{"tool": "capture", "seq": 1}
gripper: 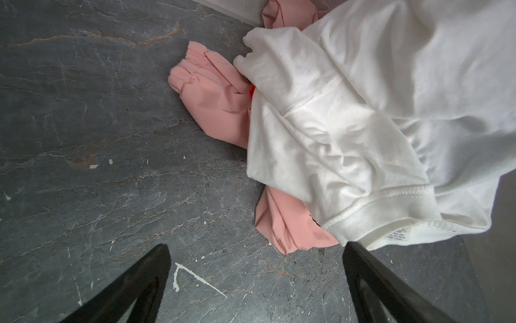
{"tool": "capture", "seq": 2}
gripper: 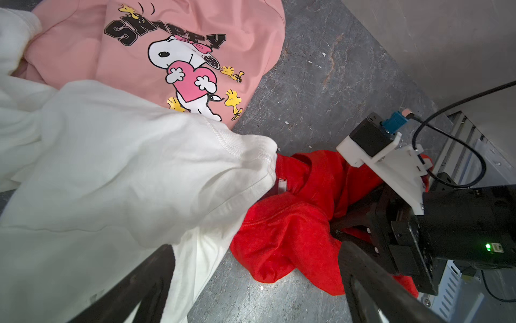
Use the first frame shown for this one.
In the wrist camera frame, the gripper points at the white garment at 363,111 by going up.
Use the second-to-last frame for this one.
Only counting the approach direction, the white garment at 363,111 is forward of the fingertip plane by 11.1 cm.
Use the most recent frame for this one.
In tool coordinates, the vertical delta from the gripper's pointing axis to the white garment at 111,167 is 1.4 cm up.
